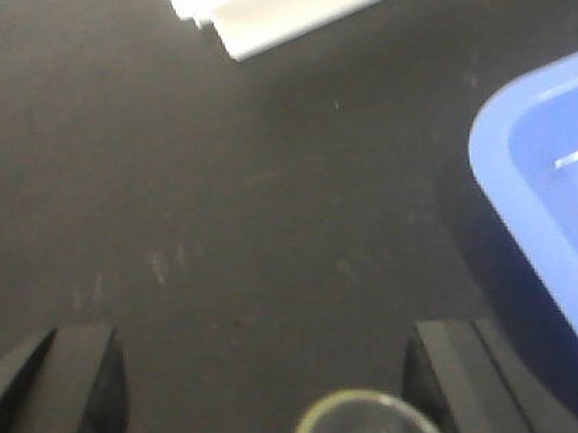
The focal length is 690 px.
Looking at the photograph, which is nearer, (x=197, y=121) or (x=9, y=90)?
(x=197, y=121)

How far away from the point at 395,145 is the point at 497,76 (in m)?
0.055

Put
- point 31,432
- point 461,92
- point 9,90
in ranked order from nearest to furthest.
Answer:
point 31,432 < point 461,92 < point 9,90

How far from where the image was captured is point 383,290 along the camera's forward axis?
0.268 m

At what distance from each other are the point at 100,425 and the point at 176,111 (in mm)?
286

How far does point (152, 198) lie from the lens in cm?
33.6

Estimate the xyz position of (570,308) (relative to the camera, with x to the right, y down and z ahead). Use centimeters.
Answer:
(8.4, 2.7, 21.2)

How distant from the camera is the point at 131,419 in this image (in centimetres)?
26.7

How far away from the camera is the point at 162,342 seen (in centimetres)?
28.4

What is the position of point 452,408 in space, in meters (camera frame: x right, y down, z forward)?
(0.021, 0.025, 0.092)

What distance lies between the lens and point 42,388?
9.8 centimetres

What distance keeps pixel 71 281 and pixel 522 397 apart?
0.262m

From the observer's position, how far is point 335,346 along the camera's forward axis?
0.261 metres

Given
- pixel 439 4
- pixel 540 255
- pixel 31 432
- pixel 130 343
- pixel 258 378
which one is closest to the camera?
pixel 31 432

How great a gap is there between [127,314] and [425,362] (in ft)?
0.715

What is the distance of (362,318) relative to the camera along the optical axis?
264 mm

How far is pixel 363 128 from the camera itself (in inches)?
12.54

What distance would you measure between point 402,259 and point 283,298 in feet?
0.164

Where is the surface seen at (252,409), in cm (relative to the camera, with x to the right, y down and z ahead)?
(-1.3, 7.1, 25.6)

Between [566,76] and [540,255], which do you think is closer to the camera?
[540,255]

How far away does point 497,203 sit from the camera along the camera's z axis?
241 millimetres

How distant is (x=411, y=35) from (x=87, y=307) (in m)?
0.202
